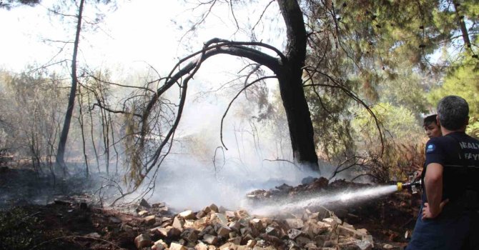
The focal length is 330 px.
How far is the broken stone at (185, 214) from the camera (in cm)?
432.0
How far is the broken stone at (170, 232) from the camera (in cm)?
383.4
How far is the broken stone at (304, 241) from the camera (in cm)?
367.6
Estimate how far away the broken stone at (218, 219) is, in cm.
403.9
